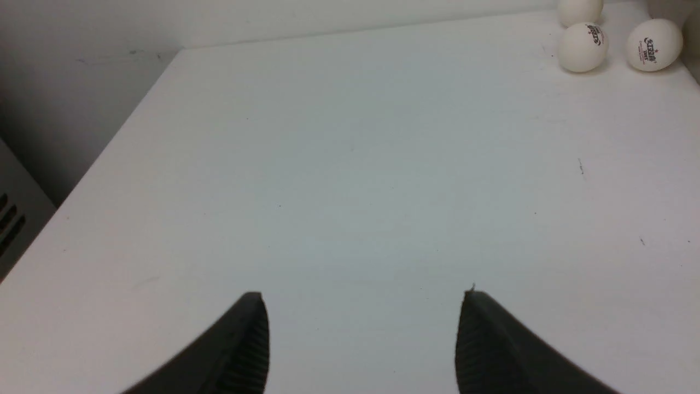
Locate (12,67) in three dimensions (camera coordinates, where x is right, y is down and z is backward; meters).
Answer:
(-0.430, -0.172, -0.626)

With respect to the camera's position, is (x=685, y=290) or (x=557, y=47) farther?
(x=557, y=47)

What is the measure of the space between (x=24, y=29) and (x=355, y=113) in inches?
17.37

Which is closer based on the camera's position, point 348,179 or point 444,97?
point 348,179

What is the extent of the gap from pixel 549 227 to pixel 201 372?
26.9 centimetres

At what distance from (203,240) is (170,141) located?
0.140 m

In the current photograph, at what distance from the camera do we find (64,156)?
0.720 meters

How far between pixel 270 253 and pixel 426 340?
4.60 inches

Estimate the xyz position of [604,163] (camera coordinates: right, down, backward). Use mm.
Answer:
(174, -27, -343)

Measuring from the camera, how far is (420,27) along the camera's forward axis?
54.0cm

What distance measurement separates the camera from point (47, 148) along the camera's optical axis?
2.338 ft

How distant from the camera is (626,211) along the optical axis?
0.308 metres

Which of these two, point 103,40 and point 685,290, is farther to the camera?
point 103,40

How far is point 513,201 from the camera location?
1.073 feet

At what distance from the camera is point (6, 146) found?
2.265ft

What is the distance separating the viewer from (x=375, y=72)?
48.3 cm

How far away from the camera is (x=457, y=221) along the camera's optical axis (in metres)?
0.320
